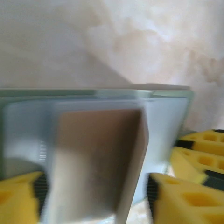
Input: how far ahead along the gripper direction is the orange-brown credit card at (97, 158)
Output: ~2.0 cm
